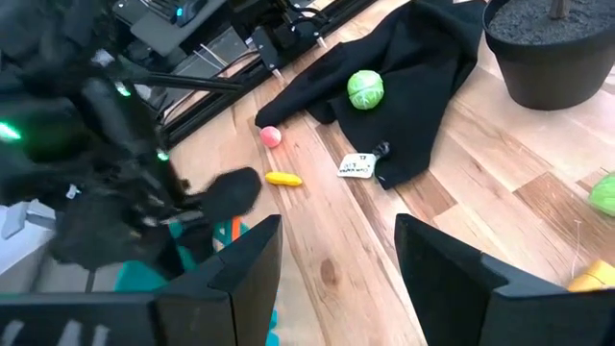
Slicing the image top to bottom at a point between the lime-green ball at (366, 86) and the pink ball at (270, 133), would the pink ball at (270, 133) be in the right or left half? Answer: left
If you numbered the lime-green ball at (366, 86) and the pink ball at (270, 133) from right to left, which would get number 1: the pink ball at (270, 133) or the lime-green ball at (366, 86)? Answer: the lime-green ball
